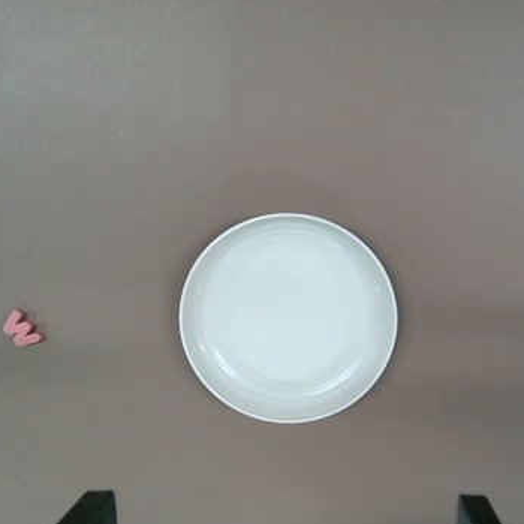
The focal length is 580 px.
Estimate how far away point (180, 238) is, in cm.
53.3
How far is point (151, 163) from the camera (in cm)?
51.7
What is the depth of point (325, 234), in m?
0.52
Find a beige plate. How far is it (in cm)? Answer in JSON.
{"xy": [288, 318], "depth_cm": 54.7}
